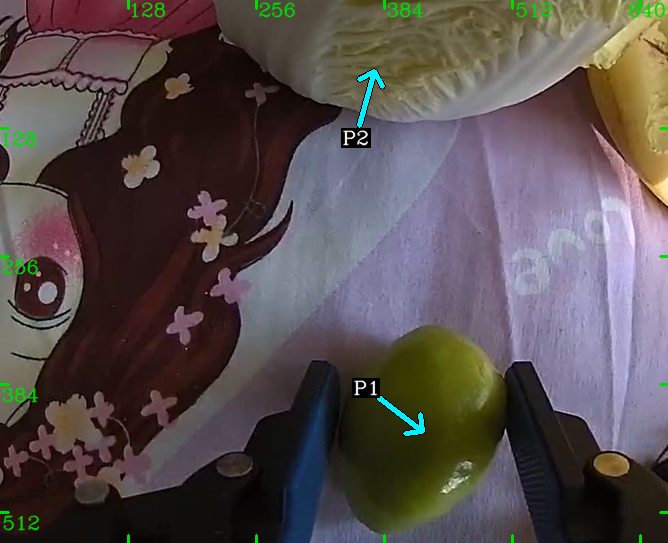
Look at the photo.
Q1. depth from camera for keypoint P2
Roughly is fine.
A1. 105 mm.

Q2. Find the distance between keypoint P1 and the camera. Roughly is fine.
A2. 99 mm.

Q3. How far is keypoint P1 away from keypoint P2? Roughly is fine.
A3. 82 mm.

